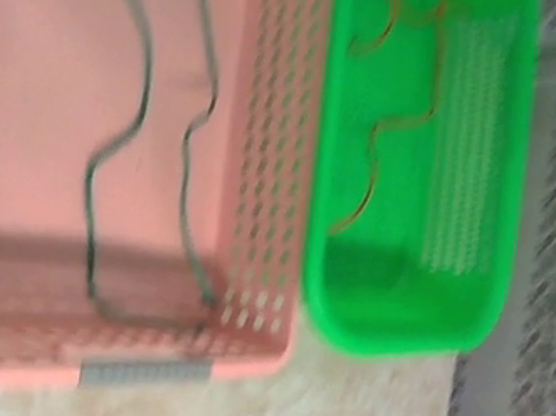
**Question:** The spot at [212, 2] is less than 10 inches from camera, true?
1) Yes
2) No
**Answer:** 2

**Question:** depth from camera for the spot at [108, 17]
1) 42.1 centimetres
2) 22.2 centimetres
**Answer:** 1

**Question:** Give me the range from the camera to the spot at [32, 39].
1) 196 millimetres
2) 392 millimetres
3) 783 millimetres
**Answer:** 2

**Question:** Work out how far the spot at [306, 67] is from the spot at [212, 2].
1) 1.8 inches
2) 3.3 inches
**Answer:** 2

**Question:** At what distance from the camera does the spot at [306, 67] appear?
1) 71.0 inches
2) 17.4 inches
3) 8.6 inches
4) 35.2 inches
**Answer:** 2

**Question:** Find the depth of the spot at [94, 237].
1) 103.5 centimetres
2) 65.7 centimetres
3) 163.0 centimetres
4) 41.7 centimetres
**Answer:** 4

